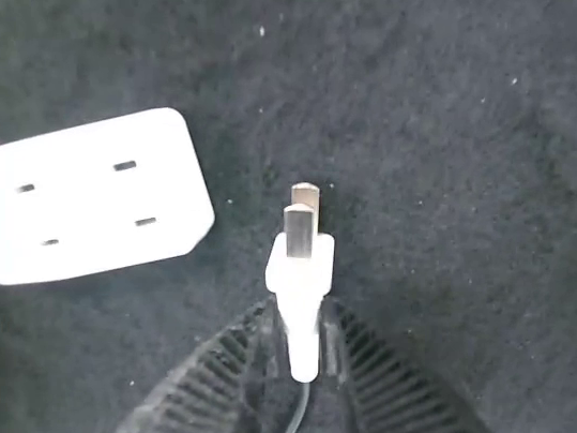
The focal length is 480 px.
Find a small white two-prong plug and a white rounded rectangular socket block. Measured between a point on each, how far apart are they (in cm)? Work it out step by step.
Small white two-prong plug: at (301, 282), depth ~ 11.5 cm
White rounded rectangular socket block: at (94, 195), depth ~ 9.8 cm
Difference across the image ~ 4.5 cm
Depth difference = 11.5 - 9.8 = 1.7 cm
Distance = sqrt(difference across the image**2 + depth difference**2) = sqrt(4.5**2 + 1.7**2) = 4.8 cm
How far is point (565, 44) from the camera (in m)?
0.111
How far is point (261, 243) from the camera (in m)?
0.124
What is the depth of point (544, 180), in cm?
12.1
